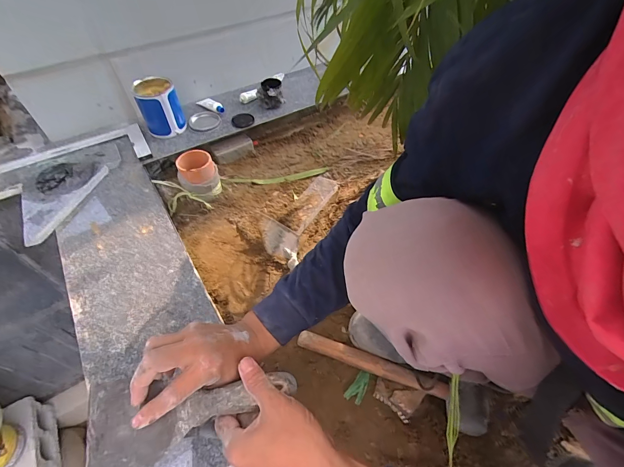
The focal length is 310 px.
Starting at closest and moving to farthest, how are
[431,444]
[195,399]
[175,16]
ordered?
[195,399]
[431,444]
[175,16]

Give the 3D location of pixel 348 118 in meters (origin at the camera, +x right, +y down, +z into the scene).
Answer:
(0.130, -0.409, 1.114)

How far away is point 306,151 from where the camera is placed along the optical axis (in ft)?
3.326

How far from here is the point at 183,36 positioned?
85.5cm

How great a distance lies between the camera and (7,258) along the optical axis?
0.834m

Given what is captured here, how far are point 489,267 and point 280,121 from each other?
93.4cm

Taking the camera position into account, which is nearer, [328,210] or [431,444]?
[431,444]

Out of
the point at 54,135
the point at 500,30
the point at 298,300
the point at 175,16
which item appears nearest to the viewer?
the point at 500,30

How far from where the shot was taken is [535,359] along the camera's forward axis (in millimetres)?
270

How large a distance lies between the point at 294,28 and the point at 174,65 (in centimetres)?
41.3

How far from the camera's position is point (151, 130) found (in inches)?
34.46

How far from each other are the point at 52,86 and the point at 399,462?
1.095 meters

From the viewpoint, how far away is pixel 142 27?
2.587 ft

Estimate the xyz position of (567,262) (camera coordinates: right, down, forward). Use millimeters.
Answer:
(164, 19, 201)

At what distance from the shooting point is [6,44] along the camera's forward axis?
0.895 meters

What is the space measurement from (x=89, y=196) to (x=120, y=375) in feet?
1.458

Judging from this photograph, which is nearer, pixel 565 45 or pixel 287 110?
pixel 565 45

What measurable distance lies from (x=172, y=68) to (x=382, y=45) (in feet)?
2.852

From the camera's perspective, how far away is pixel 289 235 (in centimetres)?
72.7

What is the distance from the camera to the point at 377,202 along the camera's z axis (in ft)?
1.040

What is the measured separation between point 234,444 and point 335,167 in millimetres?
774

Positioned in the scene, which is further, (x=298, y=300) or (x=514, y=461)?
(x=514, y=461)

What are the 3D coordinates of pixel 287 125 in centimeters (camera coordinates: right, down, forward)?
(-8.1, -36.3, 104.8)
